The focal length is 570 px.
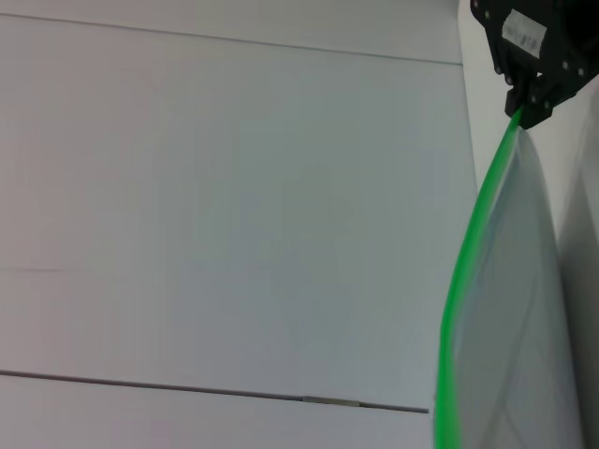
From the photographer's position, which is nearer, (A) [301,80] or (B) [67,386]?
(B) [67,386]

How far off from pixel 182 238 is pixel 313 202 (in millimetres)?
119

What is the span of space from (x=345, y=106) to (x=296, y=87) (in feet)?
0.172

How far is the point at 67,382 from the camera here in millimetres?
442

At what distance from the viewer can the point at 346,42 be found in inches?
23.32

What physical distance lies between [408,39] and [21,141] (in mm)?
391

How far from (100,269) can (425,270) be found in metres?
0.274

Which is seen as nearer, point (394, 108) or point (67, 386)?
point (67, 386)

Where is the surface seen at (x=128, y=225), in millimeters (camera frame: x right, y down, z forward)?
(-140, -1, 486)

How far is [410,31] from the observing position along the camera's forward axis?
0.605 m

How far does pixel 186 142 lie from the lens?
1.718ft

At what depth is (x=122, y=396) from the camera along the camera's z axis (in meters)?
0.441

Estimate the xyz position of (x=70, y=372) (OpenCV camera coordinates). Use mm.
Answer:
(-172, 113, 444)

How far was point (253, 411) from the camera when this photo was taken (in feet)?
1.453

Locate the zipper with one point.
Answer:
(463,282)

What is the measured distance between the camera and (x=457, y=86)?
1.910 feet

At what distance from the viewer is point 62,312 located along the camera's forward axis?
457 millimetres
